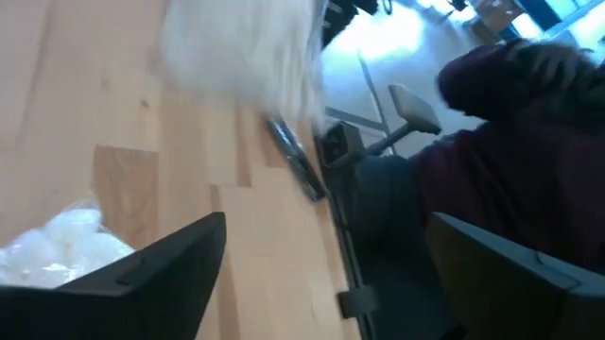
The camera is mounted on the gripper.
Which one's nearer, the spot at pixel 381,41 or the spot at pixel 175,40? the spot at pixel 175,40
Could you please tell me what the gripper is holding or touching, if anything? The gripper doesn't appear to be holding anything between its jaws.
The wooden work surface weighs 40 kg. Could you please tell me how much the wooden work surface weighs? 40 kg.
i need the depth for the spot at pixel 434,37 ~404.8 centimetres
distance from camera to the dark slim tube at 298,161? ~35.6 centimetres
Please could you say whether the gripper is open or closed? It is open.
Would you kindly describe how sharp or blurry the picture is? The image is soft overall, with strong motion blur on the pale object near the top.
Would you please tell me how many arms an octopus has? An octopus has eight arms.
